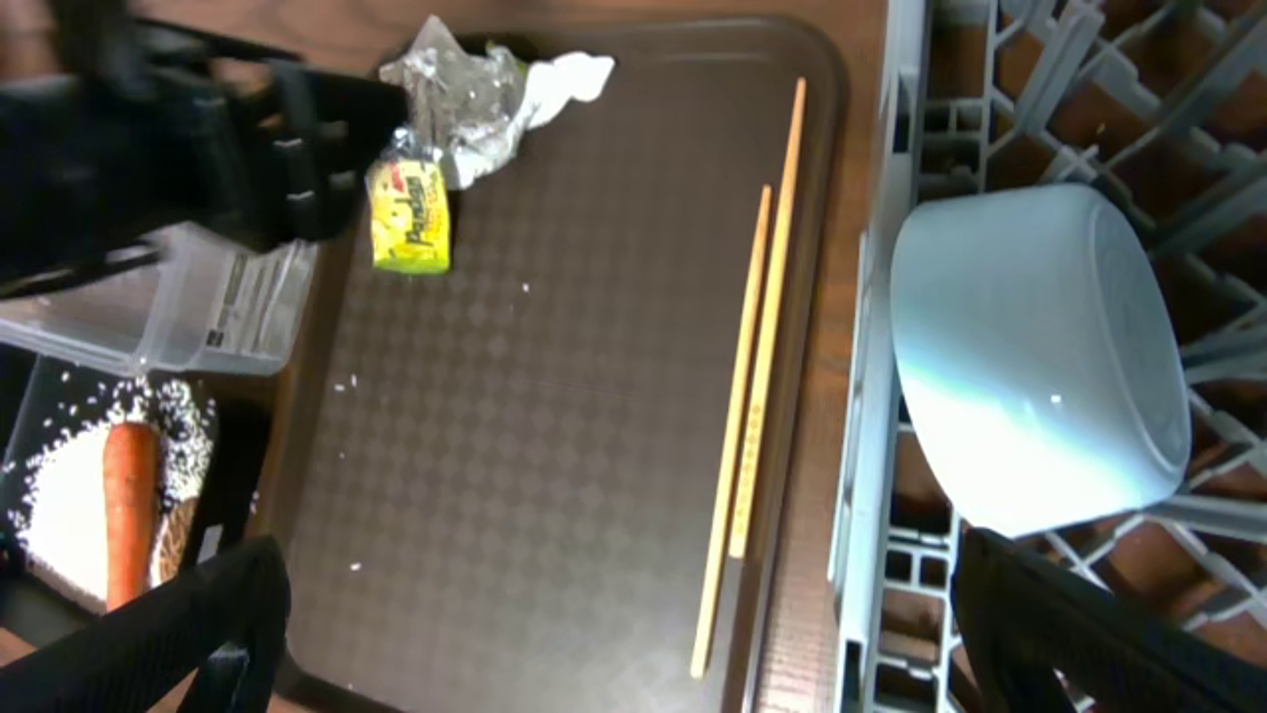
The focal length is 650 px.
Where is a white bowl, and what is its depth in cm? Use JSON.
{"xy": [1040, 373], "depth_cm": 17.0}
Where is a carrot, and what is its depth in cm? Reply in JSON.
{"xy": [129, 444], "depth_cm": 42.0}
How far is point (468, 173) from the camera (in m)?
0.378
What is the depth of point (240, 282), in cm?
36.7
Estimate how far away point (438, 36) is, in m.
0.387
